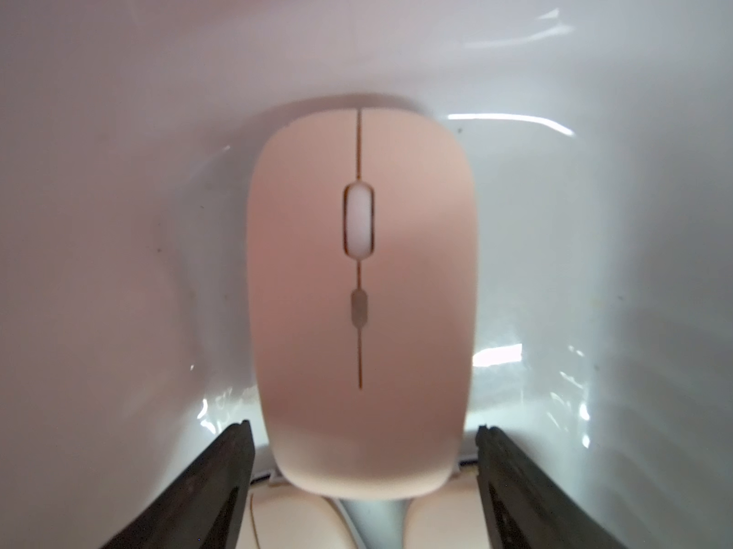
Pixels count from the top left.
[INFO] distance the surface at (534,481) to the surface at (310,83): 10.5cm
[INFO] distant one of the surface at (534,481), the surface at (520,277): the surface at (520,277)
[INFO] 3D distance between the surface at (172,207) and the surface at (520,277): 10.8cm
